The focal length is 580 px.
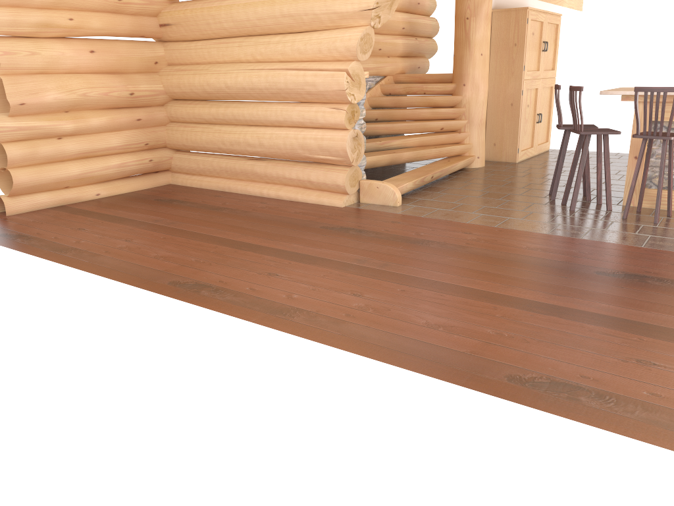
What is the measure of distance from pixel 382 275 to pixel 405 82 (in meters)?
5.97

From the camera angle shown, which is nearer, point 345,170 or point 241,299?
point 241,299

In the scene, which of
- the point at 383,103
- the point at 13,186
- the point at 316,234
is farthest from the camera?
the point at 383,103

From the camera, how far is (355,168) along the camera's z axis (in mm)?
6871

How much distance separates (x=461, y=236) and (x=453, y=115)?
4155 millimetres

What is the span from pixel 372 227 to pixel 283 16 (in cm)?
279

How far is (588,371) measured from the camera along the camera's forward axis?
3049 mm

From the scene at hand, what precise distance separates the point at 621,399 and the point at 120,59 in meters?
7.11

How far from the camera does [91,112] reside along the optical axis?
739cm

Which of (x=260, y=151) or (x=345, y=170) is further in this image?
(x=260, y=151)

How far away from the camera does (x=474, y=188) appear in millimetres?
7717

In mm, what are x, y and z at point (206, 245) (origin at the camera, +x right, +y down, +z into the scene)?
(-1216, -70, 5431)

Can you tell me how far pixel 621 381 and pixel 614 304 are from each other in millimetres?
1085

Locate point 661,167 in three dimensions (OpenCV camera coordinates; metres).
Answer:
(3.21, -0.84, 5.76)

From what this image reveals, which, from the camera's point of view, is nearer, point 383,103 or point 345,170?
point 345,170

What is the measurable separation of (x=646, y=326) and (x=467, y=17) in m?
6.51

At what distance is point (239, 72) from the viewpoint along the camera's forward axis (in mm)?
7200

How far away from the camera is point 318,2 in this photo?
21.1 feet

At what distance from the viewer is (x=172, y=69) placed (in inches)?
315

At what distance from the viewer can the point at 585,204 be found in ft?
22.0

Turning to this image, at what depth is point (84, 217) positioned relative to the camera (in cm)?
659

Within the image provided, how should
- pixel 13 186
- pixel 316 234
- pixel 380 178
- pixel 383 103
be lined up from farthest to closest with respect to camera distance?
pixel 383 103 > pixel 380 178 > pixel 13 186 > pixel 316 234

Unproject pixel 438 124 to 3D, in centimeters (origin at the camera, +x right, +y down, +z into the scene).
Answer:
(155, -196, 895)
